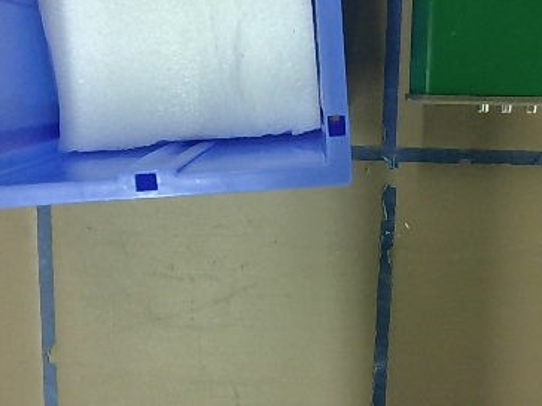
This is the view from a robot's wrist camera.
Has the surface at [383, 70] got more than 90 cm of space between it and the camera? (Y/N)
N
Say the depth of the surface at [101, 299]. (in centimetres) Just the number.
51.3
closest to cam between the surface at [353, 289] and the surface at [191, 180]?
surface at [191, 180]
